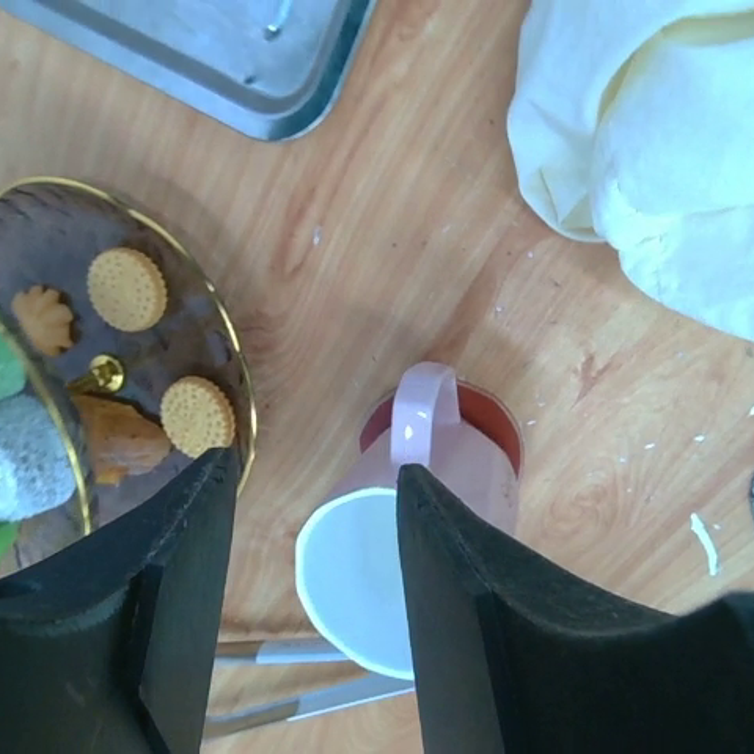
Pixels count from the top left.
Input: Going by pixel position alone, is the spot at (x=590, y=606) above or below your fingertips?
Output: below
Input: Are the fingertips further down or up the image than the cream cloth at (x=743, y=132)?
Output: down
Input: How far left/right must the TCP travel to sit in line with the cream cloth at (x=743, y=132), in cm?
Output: 12.0 cm right
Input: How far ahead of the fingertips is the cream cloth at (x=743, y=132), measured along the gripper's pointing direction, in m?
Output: 0.099 m
